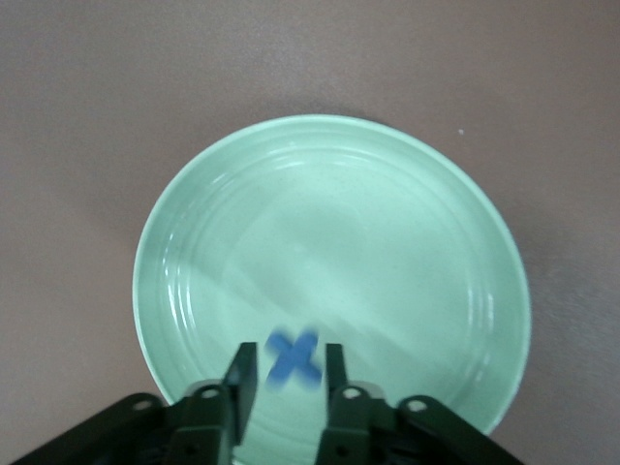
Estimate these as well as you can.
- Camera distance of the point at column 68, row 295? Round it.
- 24 centimetres.
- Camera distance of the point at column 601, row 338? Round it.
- 19 centimetres.
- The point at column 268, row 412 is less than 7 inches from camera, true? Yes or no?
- No.
